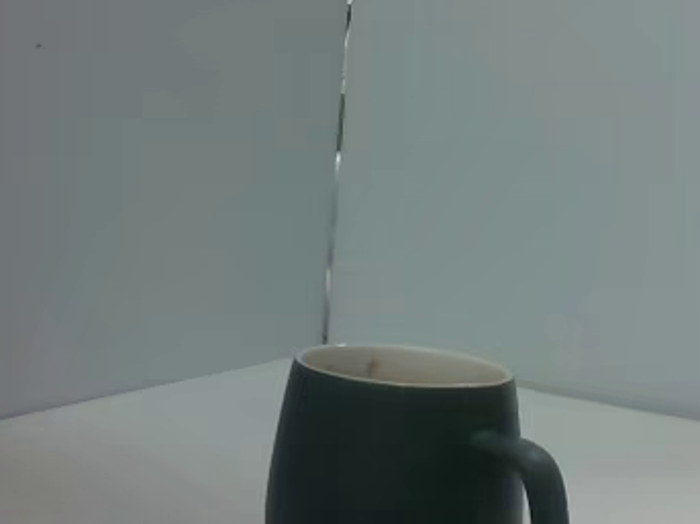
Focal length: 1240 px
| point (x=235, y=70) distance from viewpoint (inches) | 32.0 |
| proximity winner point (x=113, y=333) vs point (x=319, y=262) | point (x=113, y=333) |
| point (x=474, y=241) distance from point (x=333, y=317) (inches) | 5.1 |
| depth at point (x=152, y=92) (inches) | 29.3 |
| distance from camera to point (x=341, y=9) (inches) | 35.9 |
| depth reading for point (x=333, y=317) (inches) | 37.6 |
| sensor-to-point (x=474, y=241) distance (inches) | 35.3 |
